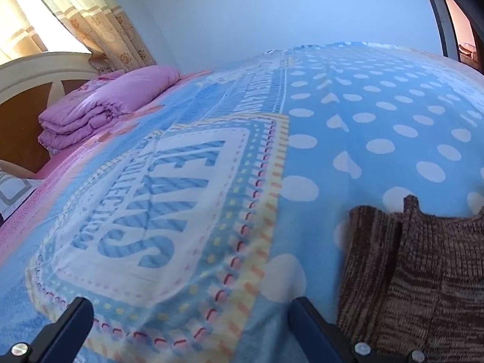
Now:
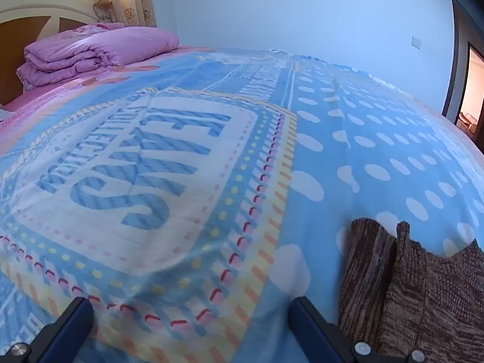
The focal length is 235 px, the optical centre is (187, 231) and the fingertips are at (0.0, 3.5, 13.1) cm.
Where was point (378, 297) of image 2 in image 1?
[384, 291]
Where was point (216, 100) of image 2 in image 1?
[211, 127]
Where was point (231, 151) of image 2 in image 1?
[226, 177]
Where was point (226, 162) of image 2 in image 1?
[221, 189]
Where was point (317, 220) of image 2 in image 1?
[312, 220]
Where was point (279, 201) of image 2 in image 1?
[271, 212]
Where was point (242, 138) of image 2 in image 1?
[236, 160]
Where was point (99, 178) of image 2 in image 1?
[119, 229]
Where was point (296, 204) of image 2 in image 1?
[287, 211]
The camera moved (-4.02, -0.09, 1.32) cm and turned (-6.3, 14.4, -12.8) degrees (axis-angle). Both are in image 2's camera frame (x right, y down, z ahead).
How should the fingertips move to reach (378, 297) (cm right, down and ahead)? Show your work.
Same point in image 1: (384, 291)
Lens distortion: too large to triangulate
Depth by eye ≈ 9.4 cm
Right of the camera ≈ 10.6 cm
Down from the camera ≈ 3.6 cm
Offset = (right, down, depth) - fingertips = (10.6, 3.6, 9.4) - (0.0, 3.5, 13.1) = (10.6, 0.1, -3.7) cm
Is that point where the fingertips would close? no
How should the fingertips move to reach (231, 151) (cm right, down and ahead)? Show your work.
Same point in image 1: (226, 177)
Lens distortion: small
Without the rotation = (226, 177) rotated by (6.3, -14.4, 12.8) degrees = (181, 154)
Shift in x = 181 - 231 = -50 px
Pixels from centre = 181 - 187 = -6 px
Depth = (focal length · move right - pixels from centre · move ahead) / shift = (235 · (-4.02) - (-6) · 1.32) / (-50) = (-944.7 - (-7.92)) / (-50) = -936.78 / (-50) = 18.7 cm
Right of the camera ≈ 3.6 cm
Down from the camera ≈ -6.7 cm
Offset = (right, down, depth) - fingertips = (3.6, -6.7, 18.7) - (0.0, 3.5, 13.1) = (3.6, -10.2, 5.6) cm
Is that point where the fingertips would close? no
